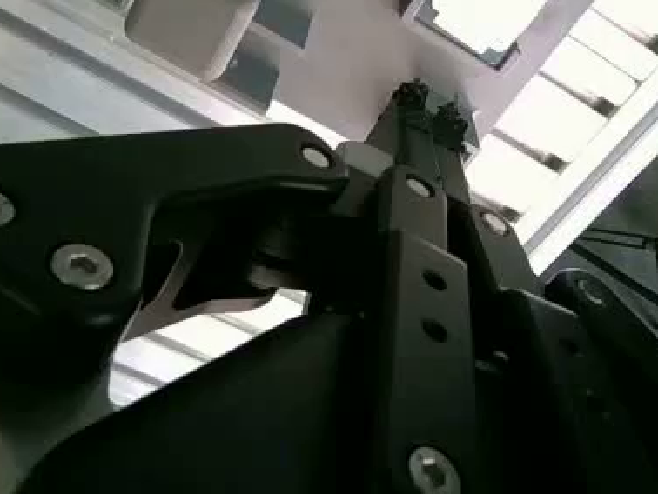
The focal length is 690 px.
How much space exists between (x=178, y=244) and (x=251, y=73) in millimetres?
236

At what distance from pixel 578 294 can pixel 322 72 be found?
0.804ft

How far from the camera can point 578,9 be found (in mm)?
310

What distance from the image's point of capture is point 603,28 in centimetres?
32.1

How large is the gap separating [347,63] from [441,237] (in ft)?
0.785

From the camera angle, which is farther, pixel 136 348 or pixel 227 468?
pixel 136 348

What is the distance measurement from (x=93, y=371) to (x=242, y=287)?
43 mm

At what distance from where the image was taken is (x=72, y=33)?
34.0 cm

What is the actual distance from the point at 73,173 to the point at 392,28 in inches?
10.19

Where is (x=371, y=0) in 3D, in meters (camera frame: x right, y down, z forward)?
(0.020, -0.115, 0.313)

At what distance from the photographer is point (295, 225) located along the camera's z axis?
0.114 metres

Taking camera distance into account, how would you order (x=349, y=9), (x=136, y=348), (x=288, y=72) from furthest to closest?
1. (x=136, y=348)
2. (x=288, y=72)
3. (x=349, y=9)

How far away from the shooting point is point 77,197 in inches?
3.35

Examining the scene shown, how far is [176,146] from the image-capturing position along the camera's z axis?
102mm

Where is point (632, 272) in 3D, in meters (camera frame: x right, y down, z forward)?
(0.611, 0.051, 1.370)

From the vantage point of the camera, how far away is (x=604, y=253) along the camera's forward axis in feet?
4.425

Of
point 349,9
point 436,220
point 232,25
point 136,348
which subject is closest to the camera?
point 436,220

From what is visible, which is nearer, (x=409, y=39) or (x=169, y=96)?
(x=409, y=39)

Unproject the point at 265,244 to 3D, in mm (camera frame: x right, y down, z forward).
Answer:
(-10, -1, 115)

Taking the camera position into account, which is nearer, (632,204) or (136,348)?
(136,348)

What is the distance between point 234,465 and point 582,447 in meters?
0.038

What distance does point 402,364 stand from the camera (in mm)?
77

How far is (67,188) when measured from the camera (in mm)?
85
